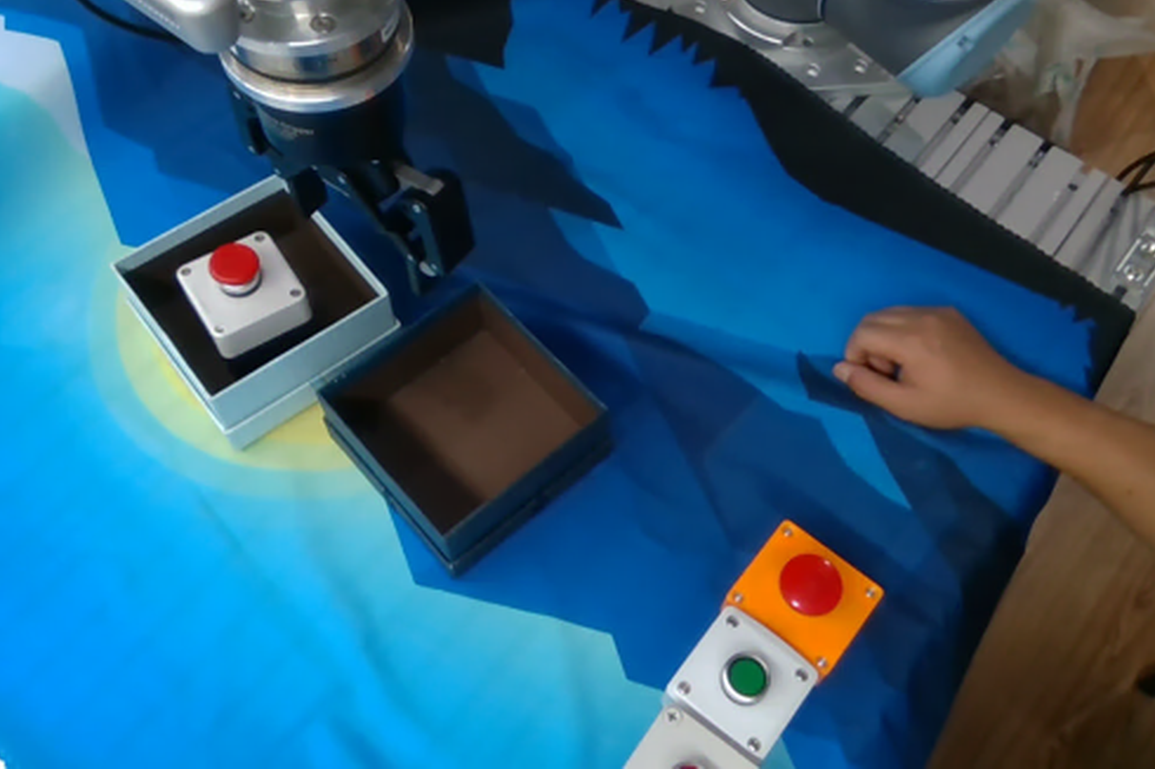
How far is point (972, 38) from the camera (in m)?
0.843
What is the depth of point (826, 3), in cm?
92.1
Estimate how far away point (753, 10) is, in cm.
100.0
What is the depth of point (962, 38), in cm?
84.5
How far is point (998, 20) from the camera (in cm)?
83.9
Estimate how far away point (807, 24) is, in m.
0.989
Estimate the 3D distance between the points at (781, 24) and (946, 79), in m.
0.181
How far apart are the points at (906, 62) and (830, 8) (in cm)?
8.3
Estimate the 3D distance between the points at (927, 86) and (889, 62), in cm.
3.9
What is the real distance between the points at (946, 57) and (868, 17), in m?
0.075
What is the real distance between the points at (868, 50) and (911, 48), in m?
0.049
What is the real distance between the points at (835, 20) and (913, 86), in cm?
8.9
